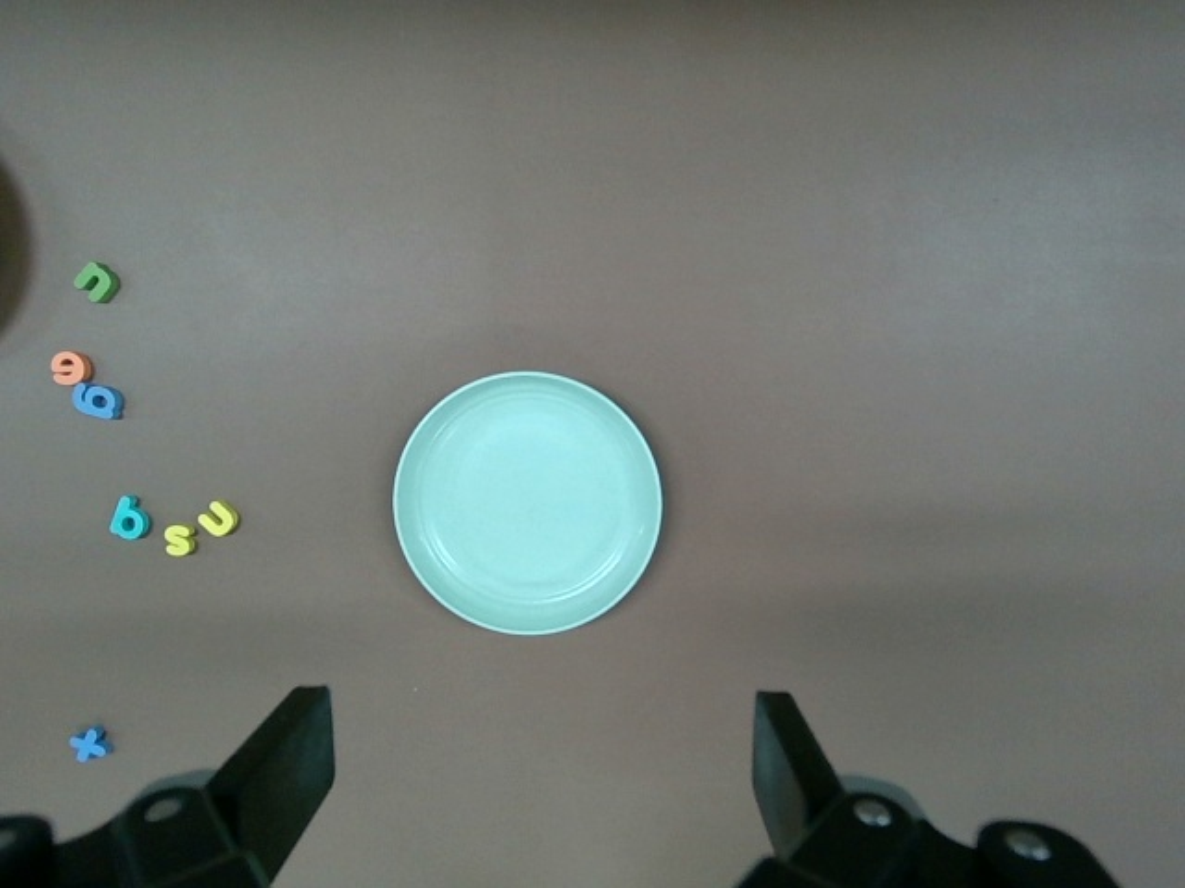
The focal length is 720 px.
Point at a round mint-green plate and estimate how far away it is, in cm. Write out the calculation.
Location: (528, 491)
Edge pixels: (393, 503), (660, 503)
Size in pixels = 660 - 393 = 267 px
Physical size: about 19.9 cm
Depth = focal length * physical size / size in pixels = 720 * 19.9 / 267 = 53.7 cm
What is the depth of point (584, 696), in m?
0.574
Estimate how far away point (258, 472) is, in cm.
55.9
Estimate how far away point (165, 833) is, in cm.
10.0
